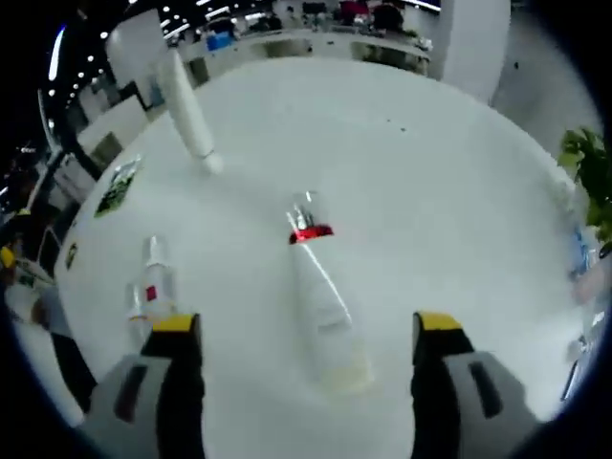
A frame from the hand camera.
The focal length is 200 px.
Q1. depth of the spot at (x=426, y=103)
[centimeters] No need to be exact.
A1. Maybe 37 cm.

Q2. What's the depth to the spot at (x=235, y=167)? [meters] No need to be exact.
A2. Around 0.26 m.

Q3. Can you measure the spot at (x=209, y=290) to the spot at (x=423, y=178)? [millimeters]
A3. approx 287 mm

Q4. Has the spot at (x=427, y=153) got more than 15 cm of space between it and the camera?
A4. yes

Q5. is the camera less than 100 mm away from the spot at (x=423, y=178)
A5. no

